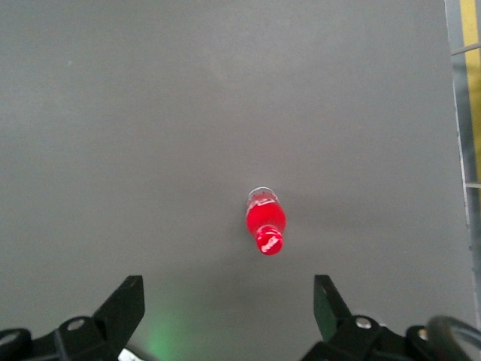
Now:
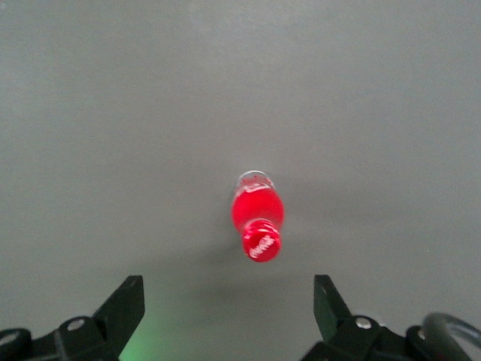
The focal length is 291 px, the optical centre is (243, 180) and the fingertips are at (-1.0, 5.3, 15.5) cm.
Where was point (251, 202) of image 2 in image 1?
[261, 213]
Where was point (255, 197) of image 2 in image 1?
[263, 209]
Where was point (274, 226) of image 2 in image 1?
[278, 230]
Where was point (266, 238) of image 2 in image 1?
[272, 238]
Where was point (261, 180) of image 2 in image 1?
[268, 195]
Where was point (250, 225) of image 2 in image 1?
[260, 230]
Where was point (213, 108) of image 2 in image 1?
[227, 138]
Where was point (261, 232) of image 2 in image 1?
[269, 234]
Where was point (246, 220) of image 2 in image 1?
[258, 226]
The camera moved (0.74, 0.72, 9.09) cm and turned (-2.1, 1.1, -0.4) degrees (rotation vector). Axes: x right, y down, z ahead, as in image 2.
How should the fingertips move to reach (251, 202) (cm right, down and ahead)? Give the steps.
In image 1: (261, 213)
Lens distortion: small
With the camera's turn undone = (261, 213) rotated by (2.1, -1.1, 0.4) degrees = (255, 202)
Disparity in x = 255 - 251 = 4 px, too small to triangulate
Depth by eye: about 25.0 cm
Right of the camera = (x - centre x) * depth / focal length = (251 - 243) * 25.0 / 291 = 0.7 cm
Down from the camera = (y - centre y) * depth / focal length = (202 - 180) * 25.0 / 291 = 1.9 cm
From the fingertips = (right, down, depth) - fingertips = (0.7, 1.9, 25.0) - (-1.0, 5.3, 15.5) = (1.7, -3.4, 9.5) cm
If I closed now, would that point be between the fingertips? no
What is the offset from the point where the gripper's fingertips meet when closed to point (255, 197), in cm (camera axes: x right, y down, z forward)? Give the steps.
In image 1: (263, 209)
Lens distortion: small
With the camera's turn undone = (263, 209) rotated by (2.1, -1.1, 0.4) degrees = (257, 198)
Disparity in x = 257 - 255 = 2 px, too small to triangulate
Depth by eye: about 25.6 cm
Right of the camera = (x - centre x) * depth / focal length = (255 - 243) * 25.6 / 291 = 1.1 cm
Down from the camera = (y - centre y) * depth / focal length = (197 - 180) * 25.6 / 291 = 1.5 cm
From the fingertips = (right, down, depth) - fingertips = (1.1, 1.5, 25.6) - (-1.0, 5.3, 15.5) = (2.1, -3.8, 10.1) cm
If I closed now, would that point be between the fingertips? no
